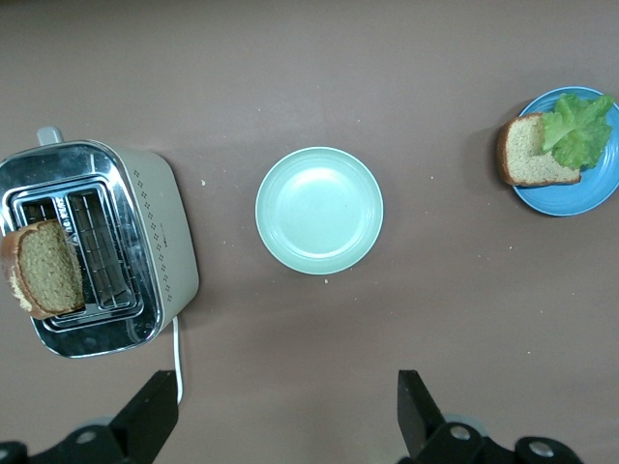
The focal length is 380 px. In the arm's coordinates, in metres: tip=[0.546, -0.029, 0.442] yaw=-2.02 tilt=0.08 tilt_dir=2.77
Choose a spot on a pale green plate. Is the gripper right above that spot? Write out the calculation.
Pale green plate: at (319, 209)
Going straight down, the gripper lands at: (304, 229)
Error right in the picture: about 0.025 m
Error up in the picture: about 0.032 m
Picture right, in the arm's axes = (cos(yaw), sin(yaw)) = (cos(-2.02), sin(-2.02)) = (-0.434, -0.901)
Picture up, in the arm's axes = (-sin(yaw), cos(yaw)) = (0.901, -0.434)
Move = error right * picture right + error up * picture up = 0.025 * (-0.434, -0.901) + 0.032 * (0.901, -0.434) = (0.018, -0.036) m
New position = tip + move = (0.546, -0.029) + (0.018, -0.036) = (0.564, -0.065) m
Length of the move = sqrt(0.018^2 + (-0.036)^2) = 0.040 m
Lined up (within 0.02 m)? 0.040 >= 0.02, so no
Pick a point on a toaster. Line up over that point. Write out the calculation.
Toaster: at (159, 232)
Going straight down, the gripper lands at: (304, 229)
Error right in the picture: about -0.180 m
Error up in the picture: about 0.020 m
Picture right, in the arm's axes = (cos(yaw), sin(yaw)) = (cos(-2.02), sin(-2.02)) = (-0.434, -0.901)
Picture up, in the arm's axes = (-sin(yaw), cos(yaw)) = (0.901, -0.434)
Move = error right * picture right + error up * picture up = -0.180 * (-0.434, -0.901) + 0.020 * (0.901, -0.434) = (0.096, 0.153) m
New position = tip + move = (0.546, -0.029) + (0.096, 0.153) = (0.642, 0.124) m
Length of the move = sqrt(0.096^2 + 0.153^2) = 0.181 m
Lined up to begin with (within 0.02 m)? 0.181 >= 0.02, so no
